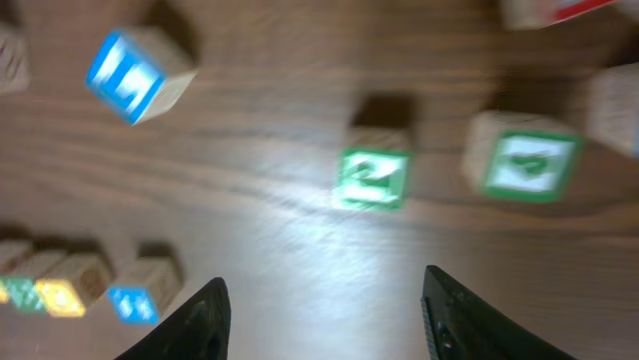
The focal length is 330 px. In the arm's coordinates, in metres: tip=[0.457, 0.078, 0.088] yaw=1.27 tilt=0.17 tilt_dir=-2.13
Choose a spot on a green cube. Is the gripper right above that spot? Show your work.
Green cube: at (373, 169)
Where the gripper would land: (339, 201)
Error right in the picture ~ 0.014 m
Error up in the picture ~ 0.018 m
Picture right, in the arm's axes = (cos(yaw), sin(yaw)) = (cos(1.27), sin(1.27)) = (0.296, 0.955)
Picture up, in the arm's axes = (-sin(yaw), cos(yaw)) = (-0.955, 0.296)
Move = error right * picture right + error up * picture up = 0.014 * (0.296, 0.955) + 0.018 * (-0.955, 0.296) = (-0.013, 0.019) m
Goal = tip + move = (0.457, 0.078) + (-0.013, 0.019) = (0.444, 0.097) m
Length of the move = sqrt((-0.013)**2 + 0.019**2) = 0.023 m
Lined up (within 0.02 m)? 0.023 >= 0.02, so no
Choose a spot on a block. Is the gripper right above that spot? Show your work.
Block: at (74, 284)
Where the gripper would land: (339, 201)
Error right in the picture ~ -0.183 m
Error up in the picture ~ -0.082 m
Picture right, in the arm's axes = (cos(yaw), sin(yaw)) = (cos(1.27), sin(1.27)) = (0.296, 0.955)
Picture up, in the arm's axes = (-sin(yaw), cos(yaw)) = (-0.955, 0.296)
Move = error right * picture right + error up * picture up = -0.183 * (0.296, 0.955) + (-0.082) * (-0.955, 0.296) = (0.024, -0.199) m
Goal = tip + move = (0.457, 0.078) + (0.024, -0.199) = (0.481, -0.121) m
Length of the move = sqrt(0.024**2 + (-0.199)**2) = 0.200 m
Lined up (within 0.02 m)? 0.200 >= 0.02, so no
